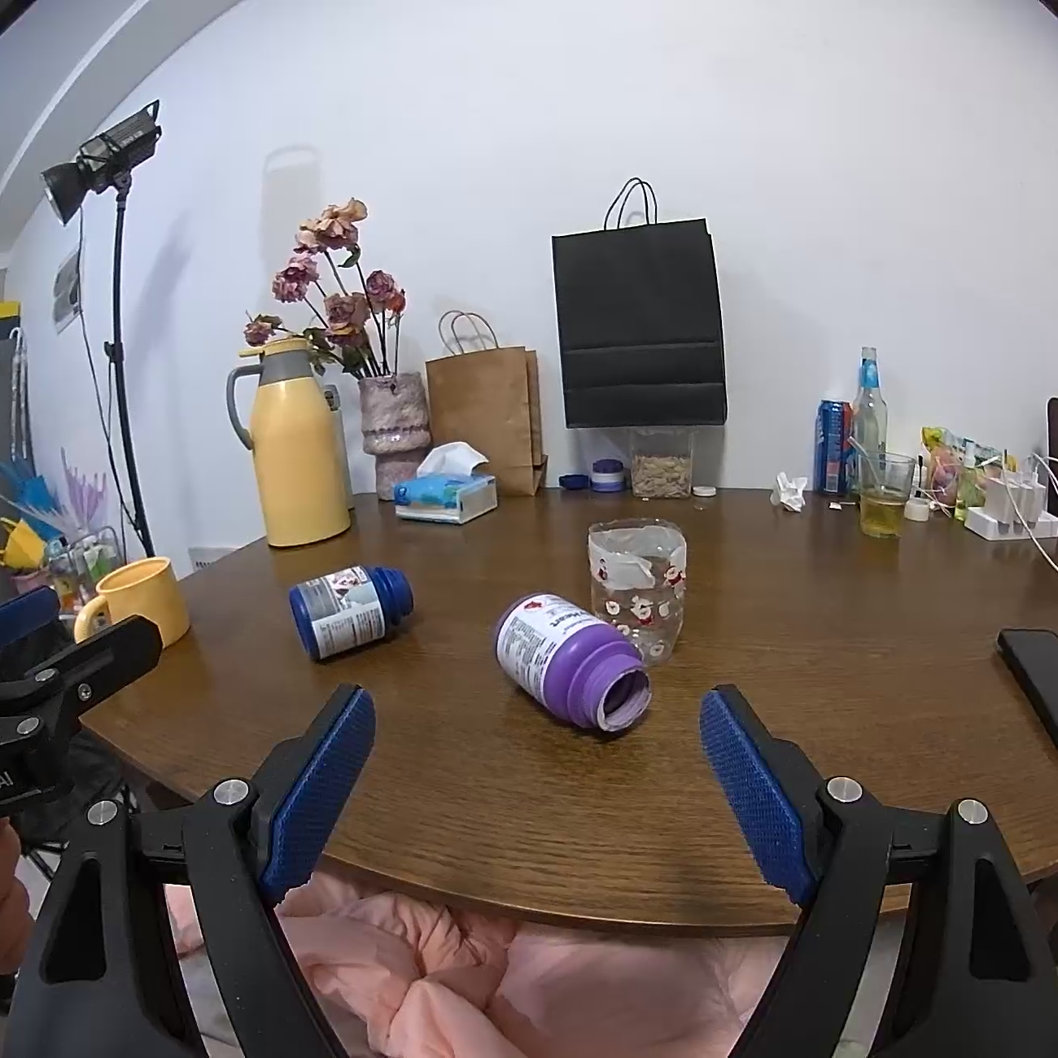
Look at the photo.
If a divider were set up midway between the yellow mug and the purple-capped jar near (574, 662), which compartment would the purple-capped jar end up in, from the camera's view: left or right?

right

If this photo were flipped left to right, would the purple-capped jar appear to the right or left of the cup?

right

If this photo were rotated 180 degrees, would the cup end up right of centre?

no

